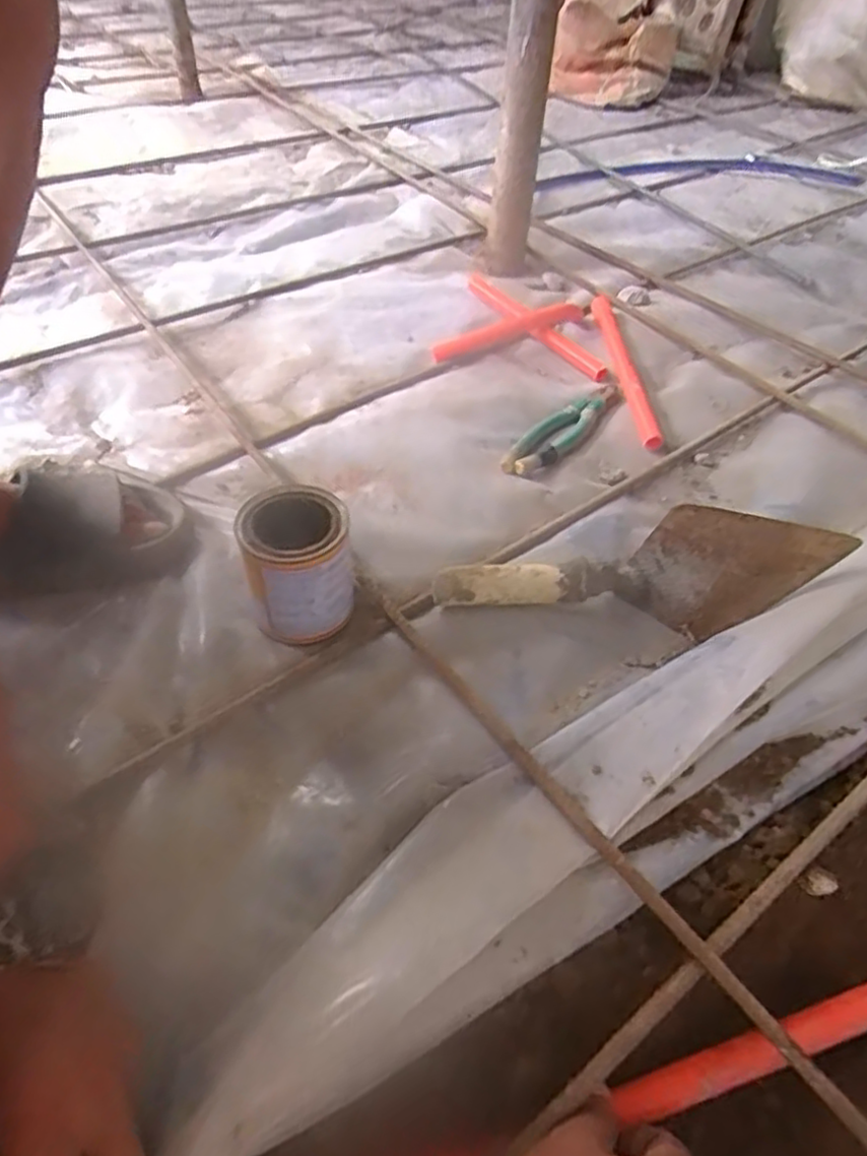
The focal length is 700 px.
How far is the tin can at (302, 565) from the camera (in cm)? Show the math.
Opposite edges: (294, 484), (294, 646)
Real span ≈ 13.0 cm
Span in pixels = 646 − 484 = 162 px
Distance = focal length × real span / span in pixels = 700 × 13.0 / 162 = 56.2 cm
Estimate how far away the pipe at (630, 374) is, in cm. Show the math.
Opposite edges: (594, 297), (656, 449)
Real span ≈ 20.0 cm
Span in pixels = √((656 − 594)² + (449 − 297)²) = 164 px
Distance = focal length × real span / span in pixels = 700 × 20.0 / 164 = 85.4 cm
